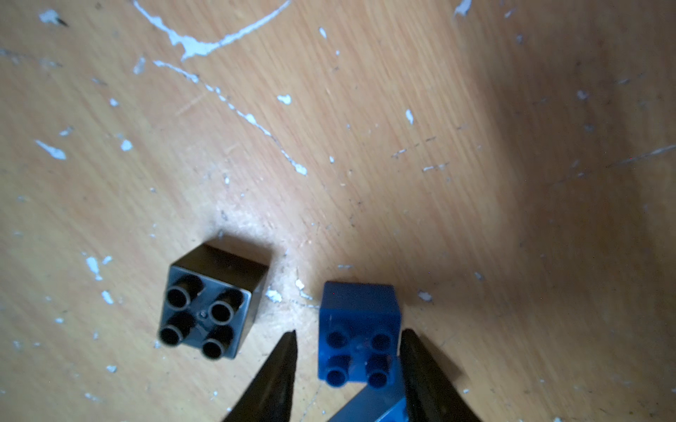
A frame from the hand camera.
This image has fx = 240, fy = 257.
Pixel (123, 180) — depth? Answer in inches.
Close to 3.8 inches.
In three-dimensional space, how far apart are pixel (170, 206) and pixel (310, 121)? Answer in inches.
Estimated: 2.6 inches.
What's the camera depth reading for pixel (310, 121)? Answer in inches.
Its depth is about 3.5 inches.
